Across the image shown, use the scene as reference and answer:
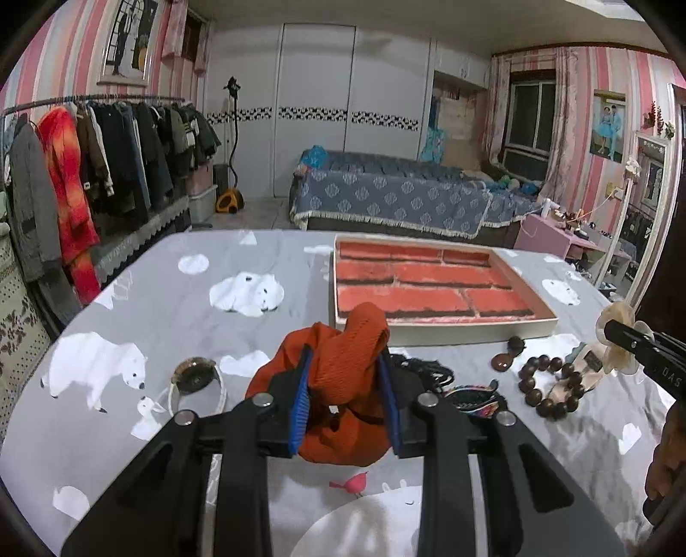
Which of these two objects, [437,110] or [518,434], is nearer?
[518,434]

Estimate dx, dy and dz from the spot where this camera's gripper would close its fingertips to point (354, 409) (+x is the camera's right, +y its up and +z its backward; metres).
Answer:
(0.005, -0.019, 0.028)

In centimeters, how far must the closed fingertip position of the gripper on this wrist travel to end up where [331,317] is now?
20.0

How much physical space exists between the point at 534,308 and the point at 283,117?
3.44 meters

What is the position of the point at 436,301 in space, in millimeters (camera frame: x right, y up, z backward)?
(136, -30, -369)

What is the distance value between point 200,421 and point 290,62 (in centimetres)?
369.0

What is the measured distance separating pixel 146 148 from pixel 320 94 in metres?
2.37

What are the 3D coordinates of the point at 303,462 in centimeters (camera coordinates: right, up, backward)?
(-3.1, -14.1, -16.9)

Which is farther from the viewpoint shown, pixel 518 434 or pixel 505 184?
pixel 505 184

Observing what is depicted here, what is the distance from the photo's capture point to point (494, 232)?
5.620ft

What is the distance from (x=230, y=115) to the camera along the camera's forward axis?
2693 mm

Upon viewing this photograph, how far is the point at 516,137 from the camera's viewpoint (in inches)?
101.71

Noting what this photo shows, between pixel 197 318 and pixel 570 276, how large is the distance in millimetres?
775

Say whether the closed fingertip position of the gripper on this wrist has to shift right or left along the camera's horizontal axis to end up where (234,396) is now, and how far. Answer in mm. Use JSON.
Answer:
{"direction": "left", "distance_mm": 101}

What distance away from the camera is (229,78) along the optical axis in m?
2.40

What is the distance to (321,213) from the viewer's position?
1521 mm

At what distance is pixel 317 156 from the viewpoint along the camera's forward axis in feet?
8.32

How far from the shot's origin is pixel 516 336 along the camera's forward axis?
29.1 cm

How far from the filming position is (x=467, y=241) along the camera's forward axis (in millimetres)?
1718

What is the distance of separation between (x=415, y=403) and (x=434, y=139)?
3.84 m

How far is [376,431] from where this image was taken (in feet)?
0.34

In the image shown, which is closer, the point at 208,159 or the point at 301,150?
the point at 208,159

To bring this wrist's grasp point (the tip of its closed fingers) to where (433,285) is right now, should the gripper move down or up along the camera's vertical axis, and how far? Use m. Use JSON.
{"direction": "up", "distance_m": 0.027}

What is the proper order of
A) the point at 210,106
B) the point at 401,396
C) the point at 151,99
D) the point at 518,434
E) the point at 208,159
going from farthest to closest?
the point at 210,106 > the point at 208,159 > the point at 151,99 > the point at 401,396 > the point at 518,434

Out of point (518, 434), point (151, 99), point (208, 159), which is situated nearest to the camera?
point (518, 434)

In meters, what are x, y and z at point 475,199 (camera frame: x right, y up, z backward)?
(0.895, 0.557, -1.566)

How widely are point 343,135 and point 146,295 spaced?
3.34 m
